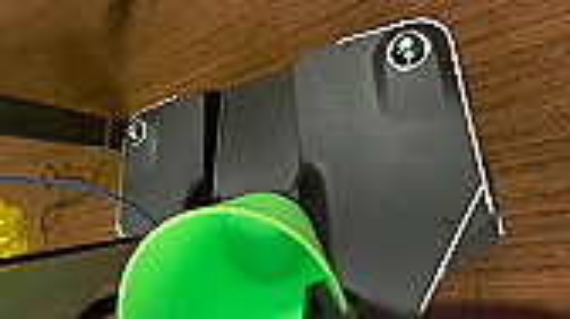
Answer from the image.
Q1. Find the real distance, not the image one, between the green bowl near (225, 263) and the spot at (256, 279). Answer in a sentence.
A1. It comes to 21mm.

Q2. Tell me the distance between the camera and the green bowl near (225, 263). Answer in a sentence.
A2. I'd say 179mm.

Q3. How far is the spot at (313, 127) from where the picture was taken? Answer in a sentence.
A3. I'd say 468mm.

Q4. please estimate depth for the spot at (256, 279)
Answer in a sentence.
A4. That's 184mm.

Q5. How far does the camera sit from the spot at (327, 215)? Tell me briefly.
A5. Close to 426mm.

Q6. Say the depth of the spot at (354, 164). Tell me briefly.
A6. Depth: 428mm.

Q7. Answer this for the image: the spot at (405, 62) closer to the camera than the spot at (157, 140)? Answer yes or no.
A7. yes

